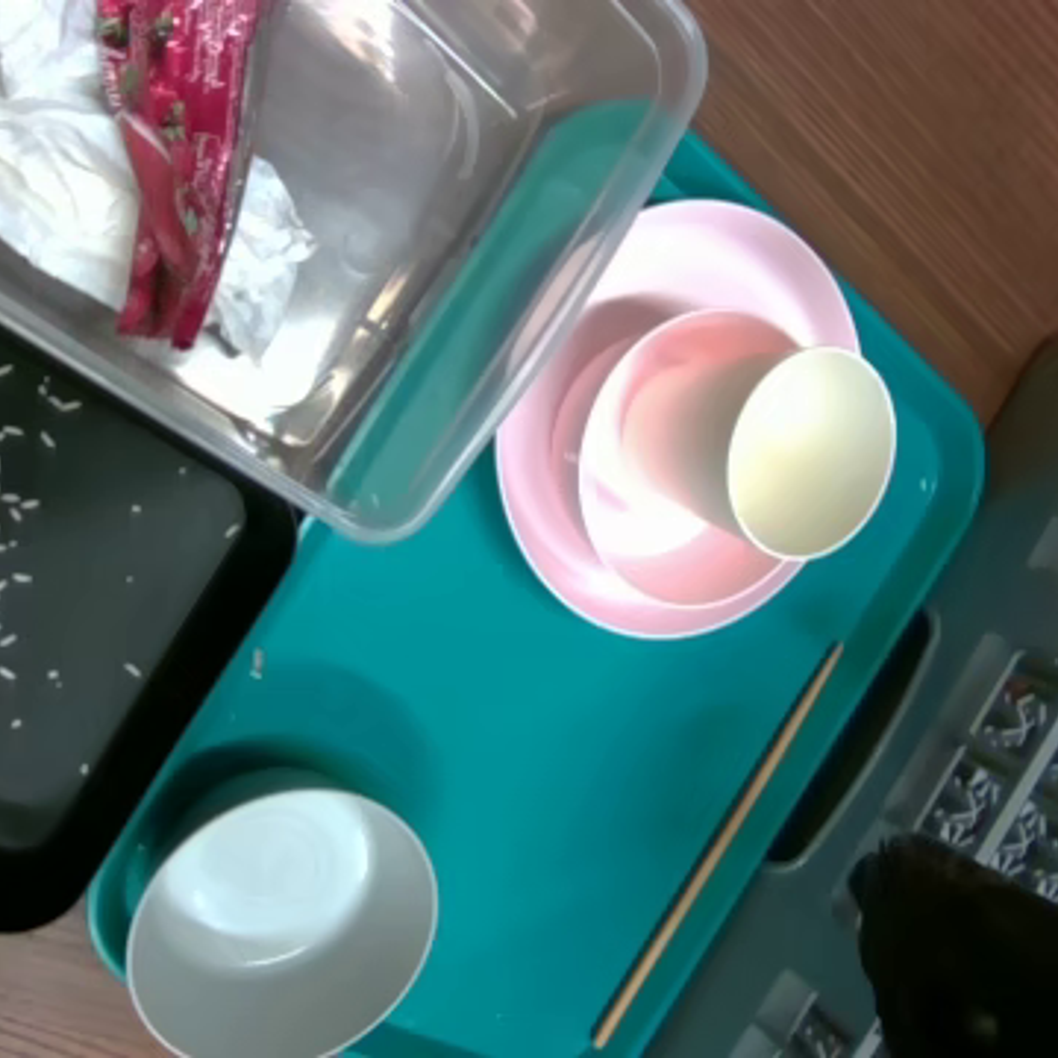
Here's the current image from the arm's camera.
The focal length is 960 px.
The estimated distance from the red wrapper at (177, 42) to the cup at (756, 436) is 23 cm.
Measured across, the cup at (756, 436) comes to 6 cm.
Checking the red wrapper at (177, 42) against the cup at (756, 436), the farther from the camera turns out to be the cup.
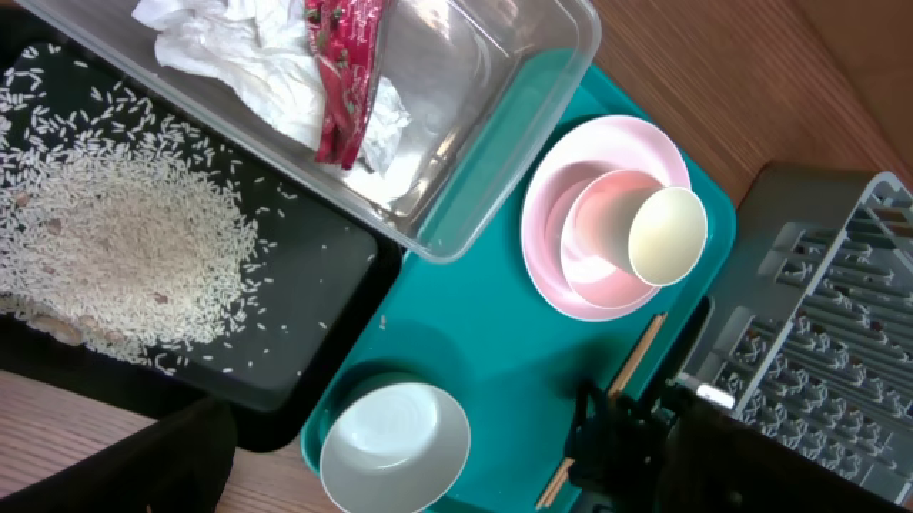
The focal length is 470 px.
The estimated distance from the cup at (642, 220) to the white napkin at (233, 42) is 30 cm.
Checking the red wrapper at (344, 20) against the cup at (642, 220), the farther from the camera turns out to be the cup.
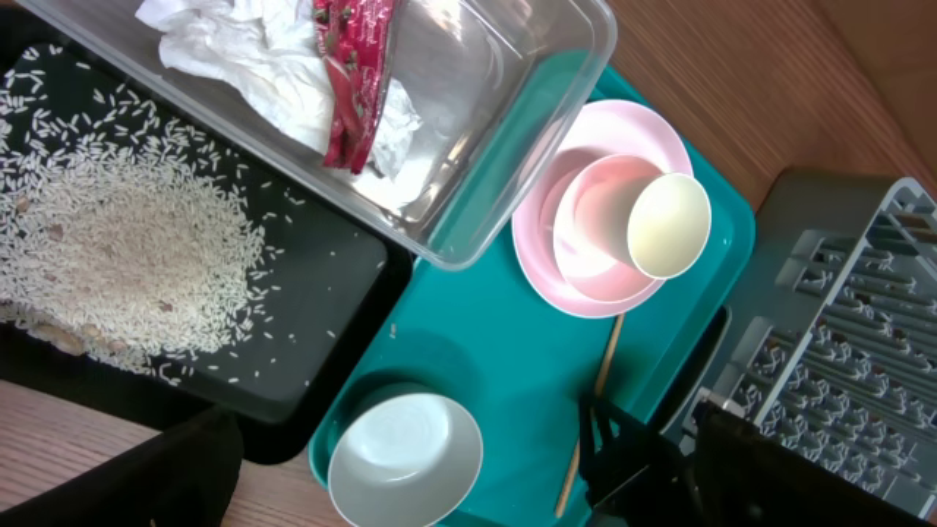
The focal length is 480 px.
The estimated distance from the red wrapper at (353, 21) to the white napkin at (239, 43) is 7 cm.
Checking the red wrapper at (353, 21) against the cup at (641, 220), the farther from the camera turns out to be the cup.
